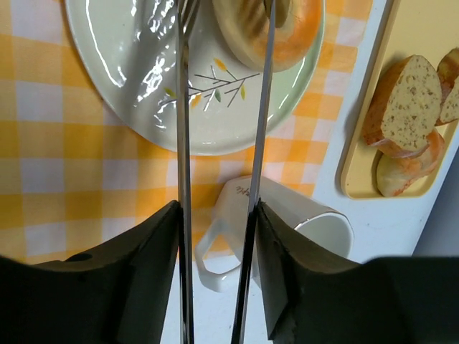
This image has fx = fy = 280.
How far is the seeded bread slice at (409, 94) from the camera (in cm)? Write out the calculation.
Physical size ≈ 11.8 cm
Edge pixels: (388, 155), (422, 57)
Size in pixels = √((422 − 388)² + (155 − 57)²) = 104 px
Distance from the camera = focal length × physical size ÷ size in pixels = 280 × 11.8 ÷ 104 = 31.8 cm
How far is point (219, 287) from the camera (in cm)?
19.2
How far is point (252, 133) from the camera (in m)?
0.267
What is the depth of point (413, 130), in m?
0.321
